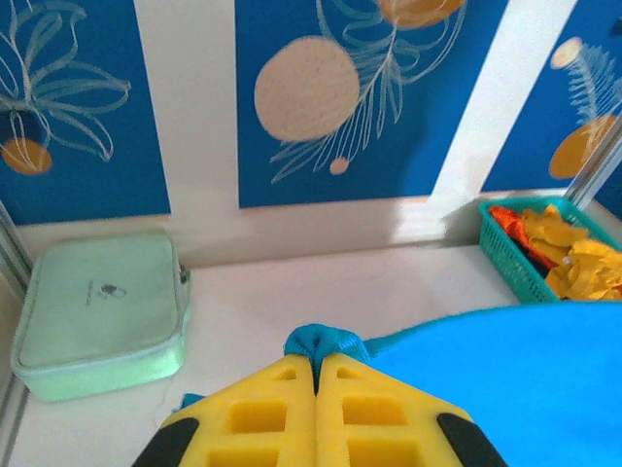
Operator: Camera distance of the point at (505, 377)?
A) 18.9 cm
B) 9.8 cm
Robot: A
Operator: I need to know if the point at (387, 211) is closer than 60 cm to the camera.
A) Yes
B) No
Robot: B
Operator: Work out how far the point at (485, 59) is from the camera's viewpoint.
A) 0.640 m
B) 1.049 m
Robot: A
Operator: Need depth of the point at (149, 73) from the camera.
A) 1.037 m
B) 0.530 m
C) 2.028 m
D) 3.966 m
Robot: B
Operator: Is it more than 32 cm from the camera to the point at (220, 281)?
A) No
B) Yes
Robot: B
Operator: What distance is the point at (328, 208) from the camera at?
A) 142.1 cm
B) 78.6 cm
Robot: B
